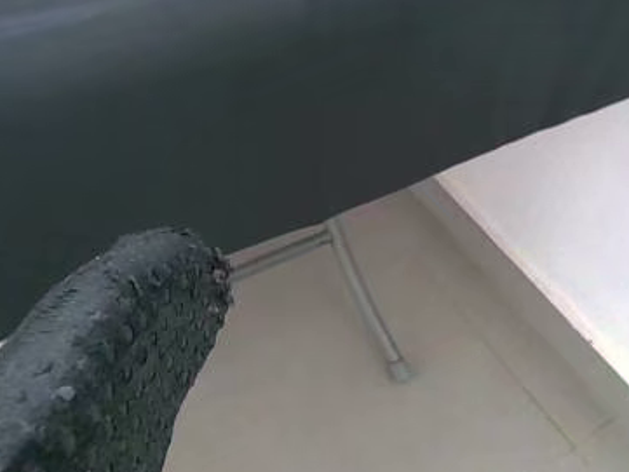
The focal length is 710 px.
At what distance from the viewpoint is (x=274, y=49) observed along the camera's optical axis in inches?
8.50

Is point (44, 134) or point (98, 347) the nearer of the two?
point (98, 347)

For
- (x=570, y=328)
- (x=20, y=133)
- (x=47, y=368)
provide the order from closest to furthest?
(x=47, y=368), (x=20, y=133), (x=570, y=328)

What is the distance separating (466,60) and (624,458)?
81.1 centimetres

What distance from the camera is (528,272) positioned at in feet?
2.966

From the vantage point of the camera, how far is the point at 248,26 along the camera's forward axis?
210mm

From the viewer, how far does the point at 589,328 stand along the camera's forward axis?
0.848 m

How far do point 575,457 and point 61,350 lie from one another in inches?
36.91

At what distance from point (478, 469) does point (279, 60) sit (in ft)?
2.527

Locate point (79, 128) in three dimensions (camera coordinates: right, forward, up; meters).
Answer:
(-0.067, 0.207, 0.031)

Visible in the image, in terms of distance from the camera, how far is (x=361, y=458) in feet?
2.860

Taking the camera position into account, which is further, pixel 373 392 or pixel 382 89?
pixel 373 392

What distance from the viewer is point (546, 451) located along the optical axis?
2.926 feet

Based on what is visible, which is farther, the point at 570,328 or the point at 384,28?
the point at 570,328

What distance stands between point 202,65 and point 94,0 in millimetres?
34

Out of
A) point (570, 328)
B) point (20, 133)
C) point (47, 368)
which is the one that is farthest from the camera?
point (570, 328)

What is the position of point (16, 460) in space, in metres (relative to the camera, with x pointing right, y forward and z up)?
(-0.023, 0.059, -0.018)

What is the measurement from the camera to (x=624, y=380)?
84.3cm

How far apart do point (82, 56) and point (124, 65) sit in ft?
0.037

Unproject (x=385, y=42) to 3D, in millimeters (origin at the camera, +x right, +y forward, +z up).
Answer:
(24, 229, 64)

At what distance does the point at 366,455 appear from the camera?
875mm

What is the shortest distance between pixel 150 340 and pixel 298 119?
16.3 centimetres

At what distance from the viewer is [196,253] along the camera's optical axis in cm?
9.5
